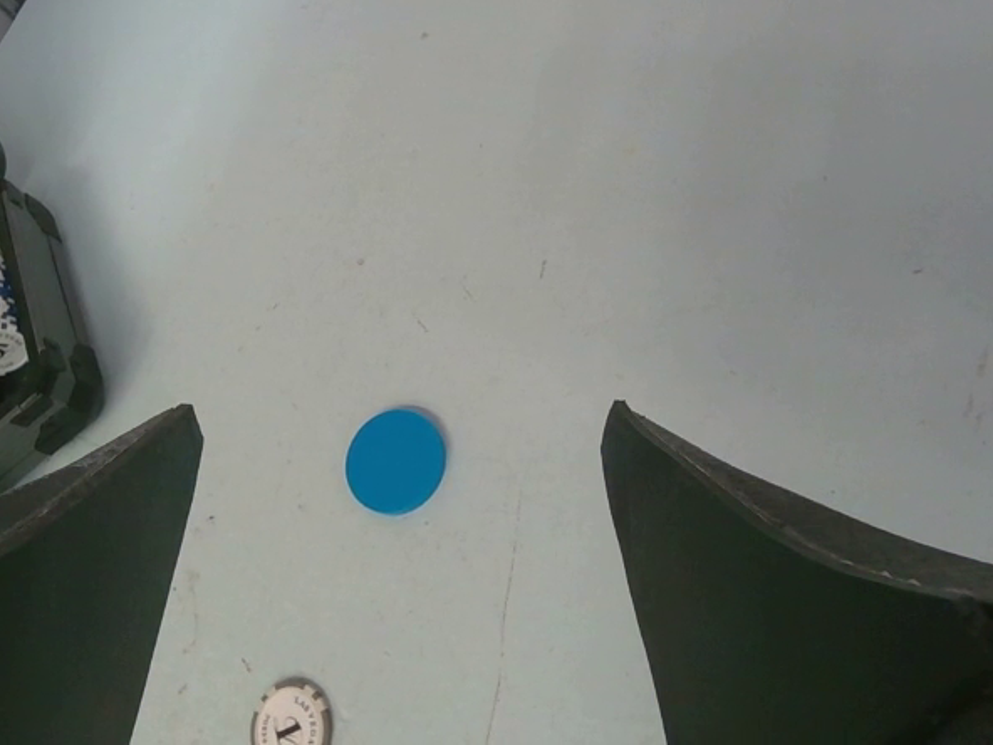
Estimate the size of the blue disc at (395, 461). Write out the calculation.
Physical size ≈ 5.1 cm
Edge pixels: (395, 408), (395, 515)
Apparent size = 515 − 408 = 107 px
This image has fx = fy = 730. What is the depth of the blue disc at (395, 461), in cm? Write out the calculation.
Depth = focal length × physical size / apparent size = 730 × 5.1 / 107 = 34.8 cm
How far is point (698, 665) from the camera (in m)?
0.103
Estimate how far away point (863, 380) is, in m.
0.276
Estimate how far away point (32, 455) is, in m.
0.429
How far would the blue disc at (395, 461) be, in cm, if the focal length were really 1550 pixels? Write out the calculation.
Depth = focal length × physical size / apparent size = 1550 × 5.1 / 107 = 73.9 cm
